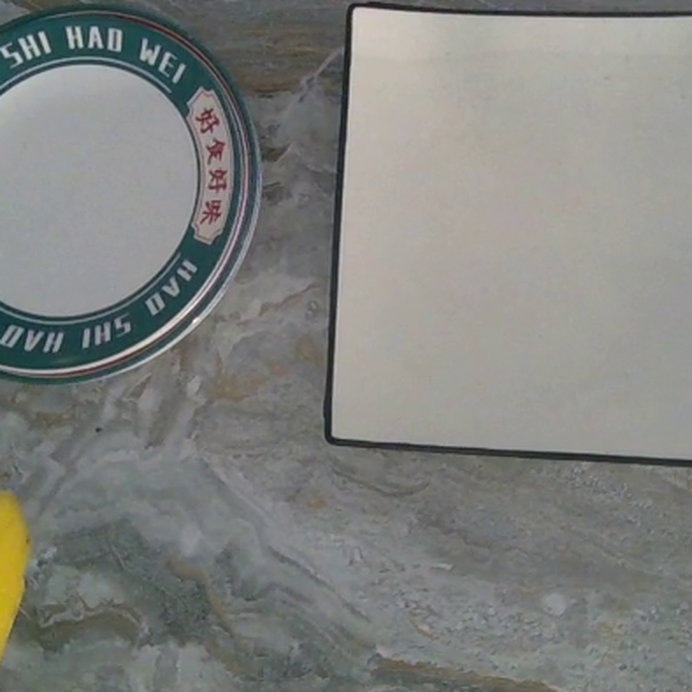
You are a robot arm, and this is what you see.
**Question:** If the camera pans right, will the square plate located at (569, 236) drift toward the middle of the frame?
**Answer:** yes

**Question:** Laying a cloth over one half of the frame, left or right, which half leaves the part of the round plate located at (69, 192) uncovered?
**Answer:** right

